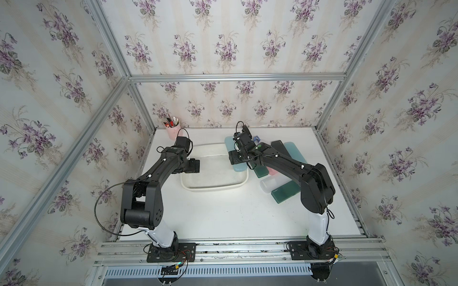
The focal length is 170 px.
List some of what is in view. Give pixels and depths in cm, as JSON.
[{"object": "pens in cup", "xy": [169, 123], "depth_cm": 109.6}, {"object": "dark green pencil case front", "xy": [281, 194], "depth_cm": 90.9}, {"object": "aluminium front rail frame", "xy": [265, 257], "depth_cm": 73.9}]
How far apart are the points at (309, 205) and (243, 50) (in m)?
0.778
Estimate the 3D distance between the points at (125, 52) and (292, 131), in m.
1.088
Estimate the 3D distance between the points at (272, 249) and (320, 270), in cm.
20.0
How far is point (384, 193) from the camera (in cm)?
77.5
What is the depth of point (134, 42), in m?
0.837
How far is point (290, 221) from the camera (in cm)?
84.5
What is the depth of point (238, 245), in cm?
78.1
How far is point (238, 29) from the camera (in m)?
0.822
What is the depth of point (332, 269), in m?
0.711
